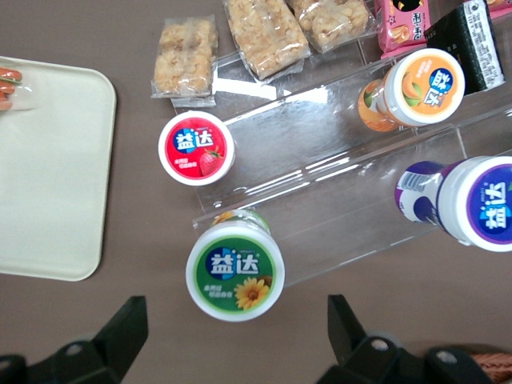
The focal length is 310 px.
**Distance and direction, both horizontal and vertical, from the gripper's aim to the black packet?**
right 179 millimeters and up 173 millimeters

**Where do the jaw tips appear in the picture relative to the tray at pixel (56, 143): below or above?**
below

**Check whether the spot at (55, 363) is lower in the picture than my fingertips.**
yes

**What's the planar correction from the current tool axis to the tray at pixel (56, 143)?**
left 249 millimeters and up 85 millimeters

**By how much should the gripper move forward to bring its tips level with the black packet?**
124 millimeters

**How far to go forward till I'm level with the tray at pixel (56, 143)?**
243 millimeters

